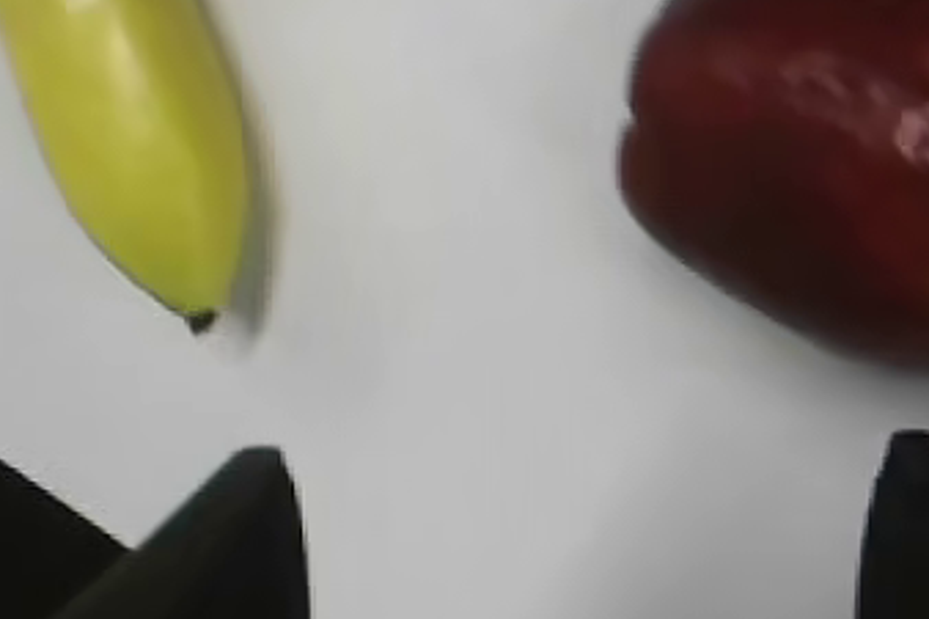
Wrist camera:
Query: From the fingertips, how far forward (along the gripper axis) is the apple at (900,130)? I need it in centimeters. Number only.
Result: 8.0
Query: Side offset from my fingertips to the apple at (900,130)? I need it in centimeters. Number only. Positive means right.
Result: 4.6
